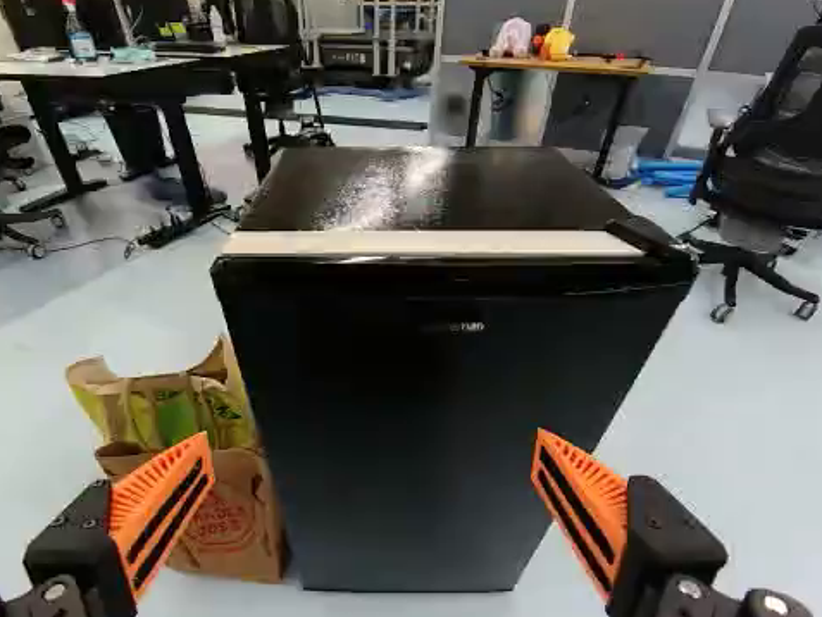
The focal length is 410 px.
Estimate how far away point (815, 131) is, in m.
1.273
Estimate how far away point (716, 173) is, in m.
1.595
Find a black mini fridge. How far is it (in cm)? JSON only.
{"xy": [429, 305], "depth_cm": 39.7}
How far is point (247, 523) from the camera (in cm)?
84.2
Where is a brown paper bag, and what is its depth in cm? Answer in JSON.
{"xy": [235, 533], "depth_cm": 85.5}
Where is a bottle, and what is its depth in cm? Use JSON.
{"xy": [81, 43], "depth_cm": 183.6}
